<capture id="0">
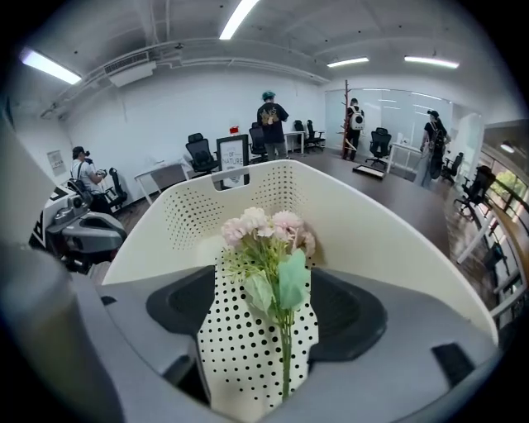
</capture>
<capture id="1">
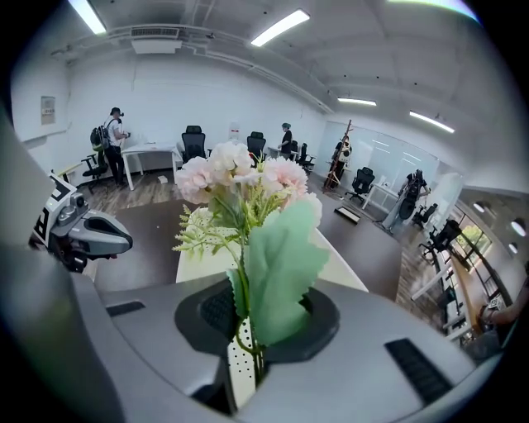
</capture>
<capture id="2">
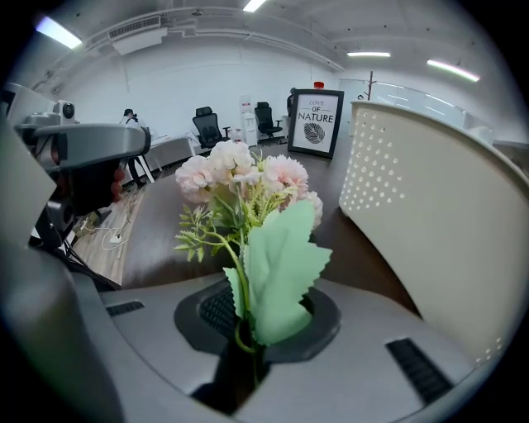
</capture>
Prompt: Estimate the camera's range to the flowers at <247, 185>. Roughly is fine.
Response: 0.11 m

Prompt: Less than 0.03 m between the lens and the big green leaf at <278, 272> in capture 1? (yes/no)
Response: No

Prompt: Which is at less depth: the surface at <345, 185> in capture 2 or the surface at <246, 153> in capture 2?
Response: The surface at <246, 153> in capture 2

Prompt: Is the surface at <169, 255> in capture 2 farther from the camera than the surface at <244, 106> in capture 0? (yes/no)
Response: No

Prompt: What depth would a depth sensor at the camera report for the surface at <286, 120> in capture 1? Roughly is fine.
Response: 3.61 m

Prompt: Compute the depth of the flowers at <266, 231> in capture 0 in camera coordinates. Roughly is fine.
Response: 0.18 m

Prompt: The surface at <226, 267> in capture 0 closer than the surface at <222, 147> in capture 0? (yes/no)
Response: Yes

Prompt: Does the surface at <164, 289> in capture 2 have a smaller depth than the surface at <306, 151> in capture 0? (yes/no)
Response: Yes

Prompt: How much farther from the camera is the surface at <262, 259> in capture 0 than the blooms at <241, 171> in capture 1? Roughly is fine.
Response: 0.06 m

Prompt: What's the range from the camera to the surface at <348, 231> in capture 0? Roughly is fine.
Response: 0.13 m

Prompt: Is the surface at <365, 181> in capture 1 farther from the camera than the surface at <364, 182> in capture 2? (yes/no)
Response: Yes

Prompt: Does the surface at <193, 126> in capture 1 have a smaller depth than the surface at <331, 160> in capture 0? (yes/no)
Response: No

